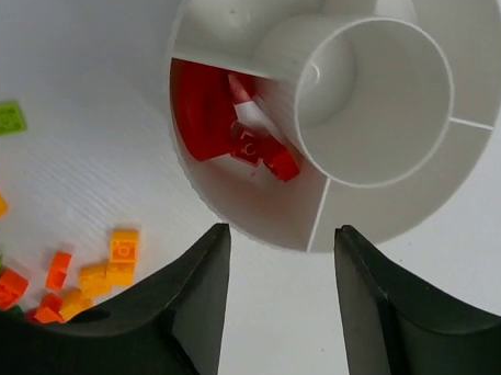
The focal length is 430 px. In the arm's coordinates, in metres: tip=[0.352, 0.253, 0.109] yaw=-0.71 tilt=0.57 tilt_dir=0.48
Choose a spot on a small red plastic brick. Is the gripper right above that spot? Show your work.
Small red plastic brick: pixel (277, 157)
Going straight down, the gripper lands at: (244, 155)
Offset right in the picture ~ 0.014 m
Offset up in the picture ~ 0.004 m
Picture right, in the arm's axes = (cos(yaw), sin(yaw)) = (cos(-0.71), sin(-0.71)) = (0.758, -0.652)
Picture up, in the arm's axes = (-sin(yaw), cos(yaw)) = (0.652, 0.758)
Move = offset right * picture right + offset up * picture up = 0.014 * (0.758, -0.652) + 0.004 * (0.652, 0.758) = (0.013, -0.006) m
New position = tip + move = (0.352, 0.253) + (0.013, -0.006) = (0.365, 0.247) m
Length of the move = sqrt(0.013**2 + (-0.006)**2) = 0.014 m
Lined up (within 0.02 m)? 0.014 < 0.02, so yes
